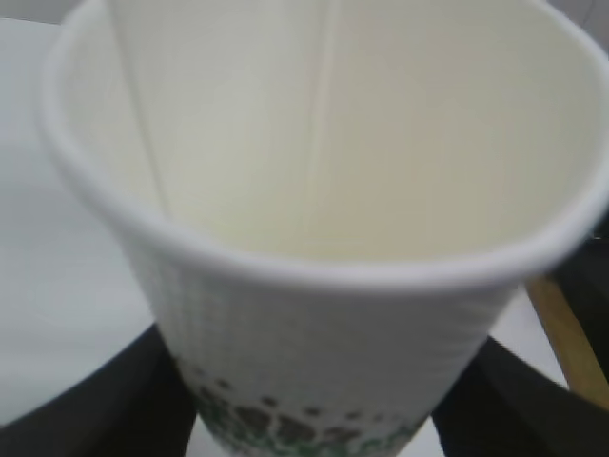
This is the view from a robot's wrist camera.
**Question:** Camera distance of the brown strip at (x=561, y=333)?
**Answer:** Around 11 inches.

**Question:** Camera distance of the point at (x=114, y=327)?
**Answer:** Around 9 inches.

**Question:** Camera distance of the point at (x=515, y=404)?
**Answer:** Around 3 inches.

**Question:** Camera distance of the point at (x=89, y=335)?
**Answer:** Around 9 inches.

